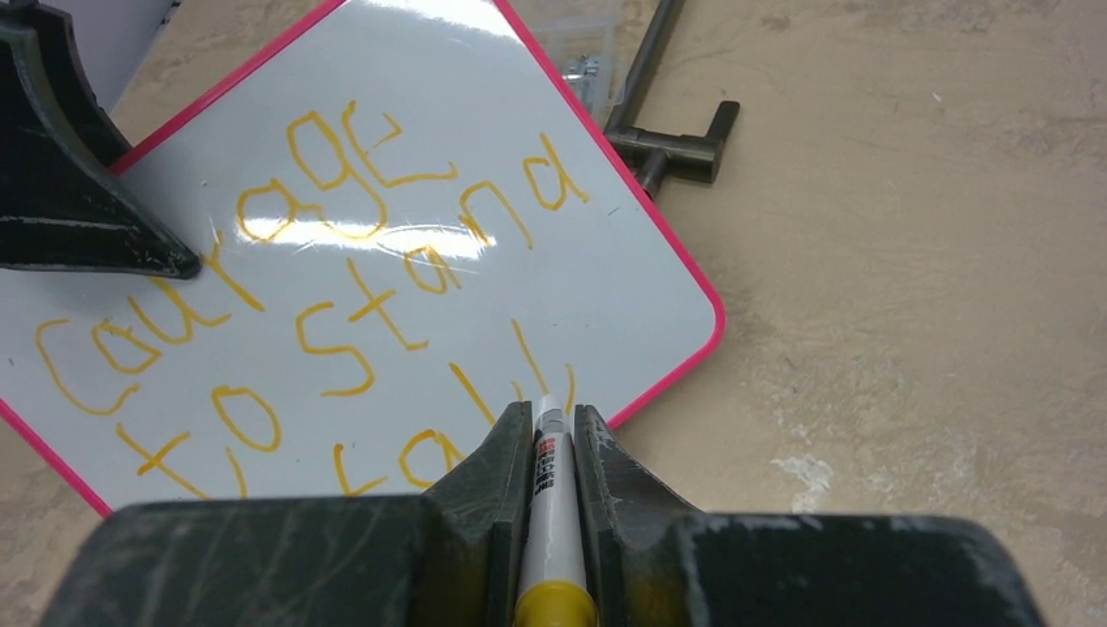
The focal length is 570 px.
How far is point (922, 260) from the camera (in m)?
0.354
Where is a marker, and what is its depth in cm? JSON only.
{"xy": [543, 591], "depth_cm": 7.7}
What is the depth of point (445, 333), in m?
0.319
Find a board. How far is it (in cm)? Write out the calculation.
Location: (451, 273)
Edges: (92, 502), (591, 123)
Apparent span = sqrt((591 - 92)^2 + (502 - 123)^2) = 627 px
Physical span: about 34.6 cm
Distance = focal length * physical span / apparent span = 570 * 34.6 / 627 = 31.5 cm
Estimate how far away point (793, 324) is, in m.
0.359
